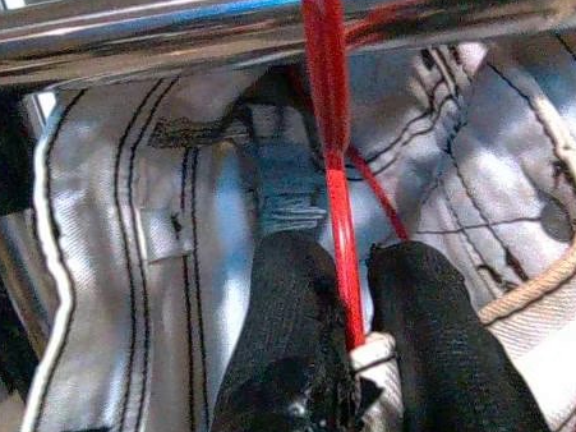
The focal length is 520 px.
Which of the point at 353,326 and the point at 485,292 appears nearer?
the point at 353,326

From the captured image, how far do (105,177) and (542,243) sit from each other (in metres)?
0.111

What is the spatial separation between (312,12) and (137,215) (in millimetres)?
90

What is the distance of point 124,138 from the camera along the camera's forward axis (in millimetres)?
140

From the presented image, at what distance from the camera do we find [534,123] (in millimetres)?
116

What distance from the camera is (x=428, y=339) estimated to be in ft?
0.222

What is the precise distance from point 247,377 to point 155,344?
0.094m

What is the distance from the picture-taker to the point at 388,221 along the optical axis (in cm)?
17.3

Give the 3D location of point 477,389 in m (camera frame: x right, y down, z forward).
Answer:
(0.022, 0.021, 0.060)

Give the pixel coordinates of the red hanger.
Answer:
[325,65]

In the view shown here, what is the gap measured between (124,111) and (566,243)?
0.370 feet

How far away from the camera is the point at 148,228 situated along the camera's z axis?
0.499 feet

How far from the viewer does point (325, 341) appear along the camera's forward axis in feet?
0.221

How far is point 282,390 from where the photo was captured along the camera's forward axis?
0.199 feet

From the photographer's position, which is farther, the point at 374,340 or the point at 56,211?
the point at 56,211

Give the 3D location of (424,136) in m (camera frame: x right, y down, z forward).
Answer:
(0.042, -0.024, 0.155)

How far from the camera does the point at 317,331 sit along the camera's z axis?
69mm

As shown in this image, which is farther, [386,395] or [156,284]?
[156,284]
